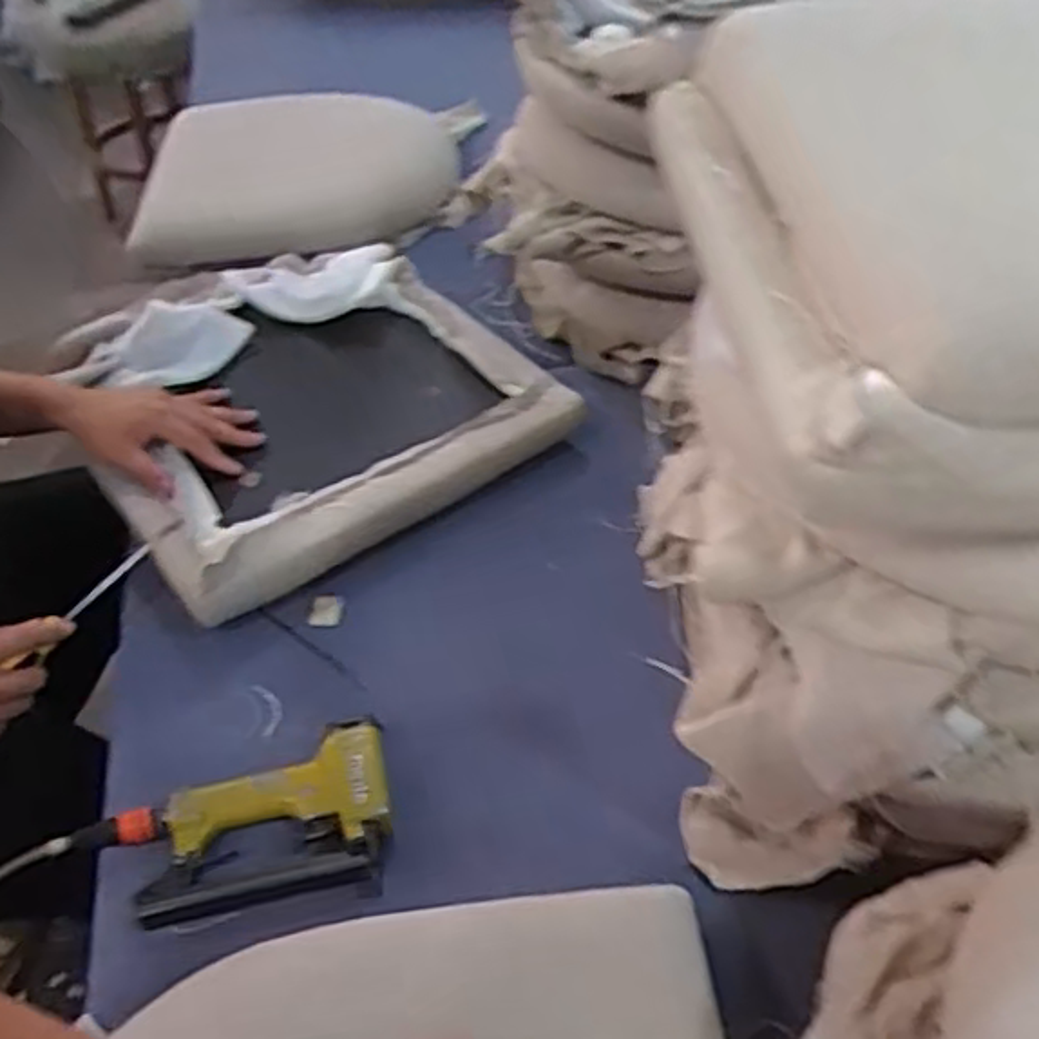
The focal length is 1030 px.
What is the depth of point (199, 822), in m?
0.79
